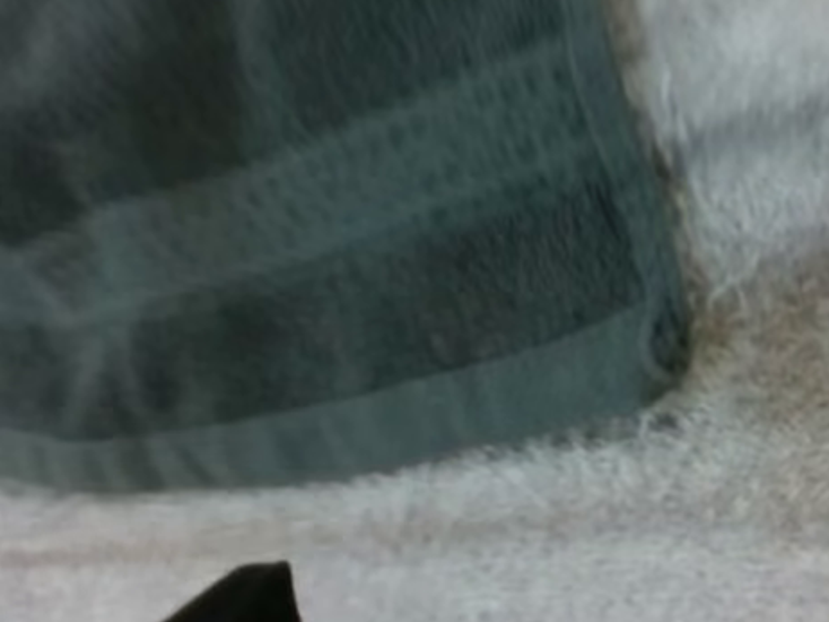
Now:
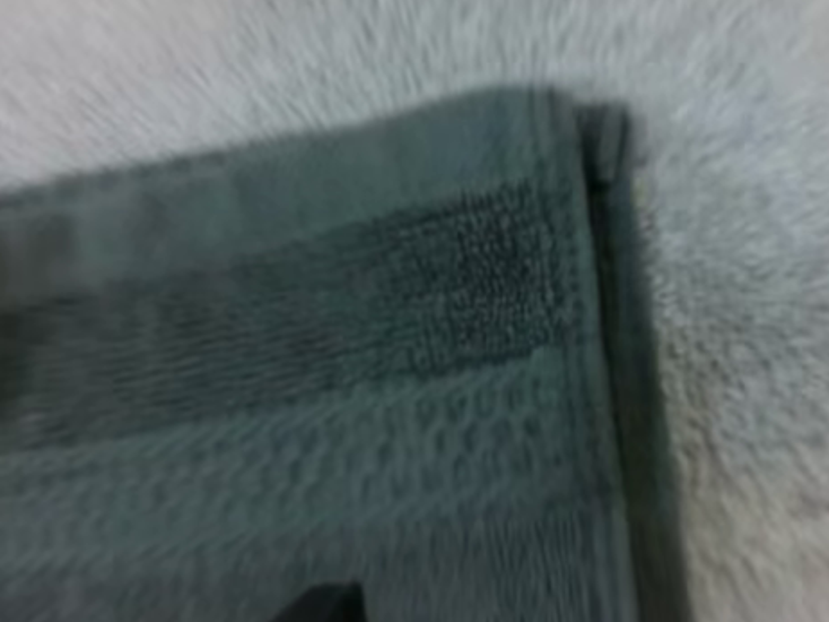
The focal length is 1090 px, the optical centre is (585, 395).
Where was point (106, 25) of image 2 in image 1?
out of view
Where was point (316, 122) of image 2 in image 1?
out of view
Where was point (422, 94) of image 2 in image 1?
out of view
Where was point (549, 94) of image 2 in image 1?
out of view
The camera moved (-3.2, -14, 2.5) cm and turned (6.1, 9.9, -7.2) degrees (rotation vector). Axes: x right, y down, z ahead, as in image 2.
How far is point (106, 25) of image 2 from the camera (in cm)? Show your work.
Same point in image 1: out of view, so can't triangulate
Depth ~ 21.9 cm
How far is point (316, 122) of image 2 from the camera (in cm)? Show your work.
Same point in image 1: out of view, so can't triangulate
Depth ~ 20.2 cm
